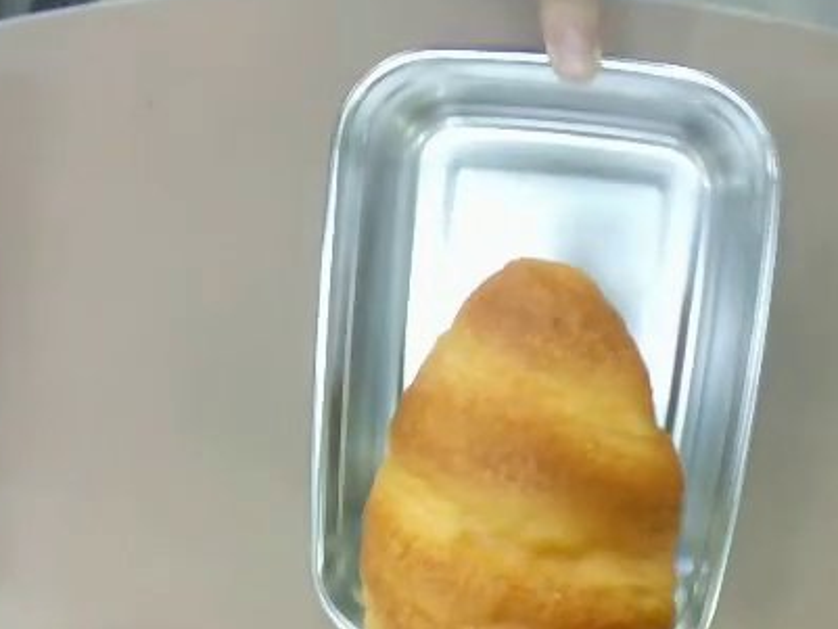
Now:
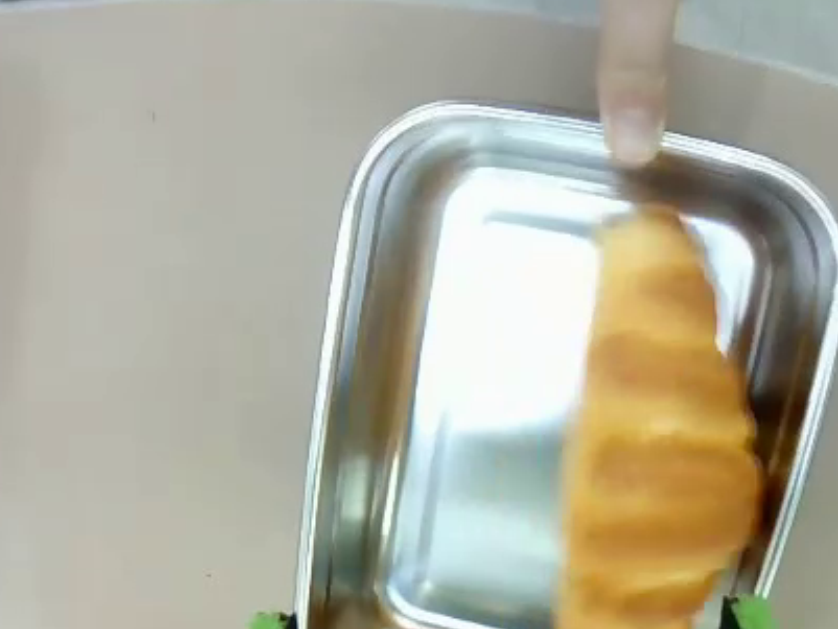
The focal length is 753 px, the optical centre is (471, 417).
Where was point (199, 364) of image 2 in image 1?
[205, 328]
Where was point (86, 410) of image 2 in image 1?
[100, 385]
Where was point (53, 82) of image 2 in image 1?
[52, 86]
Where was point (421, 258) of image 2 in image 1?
[401, 205]
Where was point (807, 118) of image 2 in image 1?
[737, 51]
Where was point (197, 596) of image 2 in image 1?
[215, 554]
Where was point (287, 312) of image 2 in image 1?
[283, 270]
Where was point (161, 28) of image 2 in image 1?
[151, 28]
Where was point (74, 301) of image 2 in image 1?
[83, 284]
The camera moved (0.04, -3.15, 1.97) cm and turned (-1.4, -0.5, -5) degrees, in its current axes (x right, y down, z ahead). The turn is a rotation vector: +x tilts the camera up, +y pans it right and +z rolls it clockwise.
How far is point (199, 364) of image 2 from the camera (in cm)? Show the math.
Match in image 1: (205, 328)
Lens distortion: too large to triangulate
Estimated depth ≈ 26.0 cm
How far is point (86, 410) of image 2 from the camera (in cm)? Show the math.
Match in image 1: (100, 385)
Lens distortion: too large to triangulate
Estimated depth ≈ 27.3 cm
